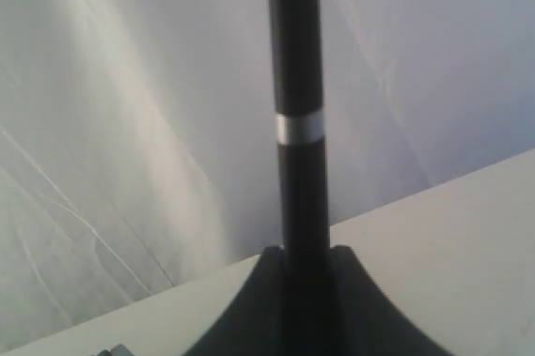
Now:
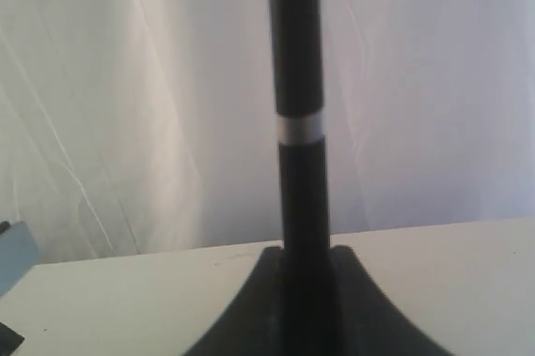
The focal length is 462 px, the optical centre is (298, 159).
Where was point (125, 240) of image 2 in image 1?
[157, 276]
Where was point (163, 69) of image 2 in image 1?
[126, 59]
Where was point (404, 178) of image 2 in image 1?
[460, 108]
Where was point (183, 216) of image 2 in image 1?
[208, 231]
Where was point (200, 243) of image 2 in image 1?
[235, 257]
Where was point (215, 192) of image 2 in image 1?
[233, 191]
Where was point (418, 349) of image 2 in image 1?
on the gripper
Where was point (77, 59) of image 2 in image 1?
[34, 78]
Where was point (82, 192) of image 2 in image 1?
[93, 233]
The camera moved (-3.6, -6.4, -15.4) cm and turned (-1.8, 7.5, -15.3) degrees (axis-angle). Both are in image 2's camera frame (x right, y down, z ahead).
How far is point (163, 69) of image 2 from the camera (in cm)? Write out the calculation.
Same point in image 1: (126, 59)
Lens distortion: small
Corrected for the turn = (126, 59) rotated by (1.8, -7.5, 15.3) degrees = (90, -15)
Shift in y = -15 − 69 = -84 px
Pixels from centre = -15 − 159 = -174 px
Depth = (focal length × move down − pixels from centre × move ahead) ÷ shift = (462 × (-6.4) − (-174) × (-15.4)) ÷ (-84) = (-2956.8 − 2679.6) ÷ (-84) = -5636.4 ÷ (-84) = 67.1 cm
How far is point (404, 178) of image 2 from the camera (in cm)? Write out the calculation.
Same point in image 1: (460, 108)
Lens distortion: small
Corrected for the turn = (460, 108) rotated by (1.8, -7.5, 15.3) degrees = (405, 131)
Shift in y = 131 − 178 = -47 px
Pixels from centre = 131 − 159 = -28 px
Depth = (focal length × move down − pixels from centre × move ahead) ÷ shift = (462 × (-6.4) − (-28) × (-15.4)) ÷ (-47) = (-2956.8 − 431.2) ÷ (-47) = -3388 ÷ (-47) = 72.1 cm
